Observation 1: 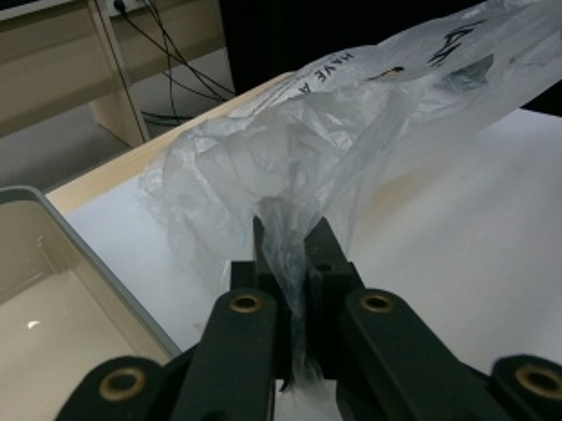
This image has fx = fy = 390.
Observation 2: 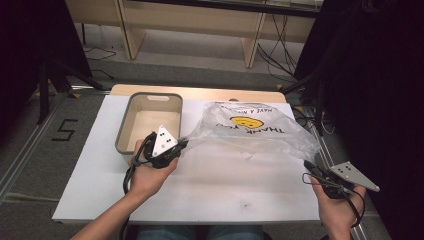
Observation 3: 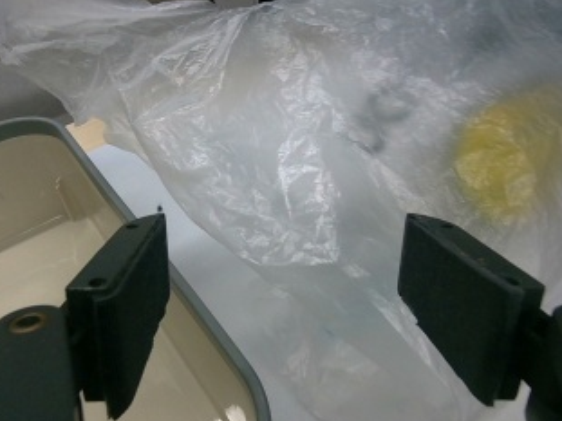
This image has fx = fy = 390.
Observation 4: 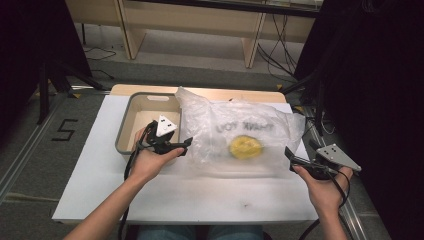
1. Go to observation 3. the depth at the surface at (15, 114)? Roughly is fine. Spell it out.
one hundred sixty-five centimetres
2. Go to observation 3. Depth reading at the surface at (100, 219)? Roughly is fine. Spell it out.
twenty-seven centimetres
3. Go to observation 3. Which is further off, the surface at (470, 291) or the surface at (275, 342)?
the surface at (275, 342)
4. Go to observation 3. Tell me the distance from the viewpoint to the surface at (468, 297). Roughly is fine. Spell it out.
eight centimetres
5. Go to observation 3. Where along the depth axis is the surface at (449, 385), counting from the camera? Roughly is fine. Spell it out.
twenty-two centimetres
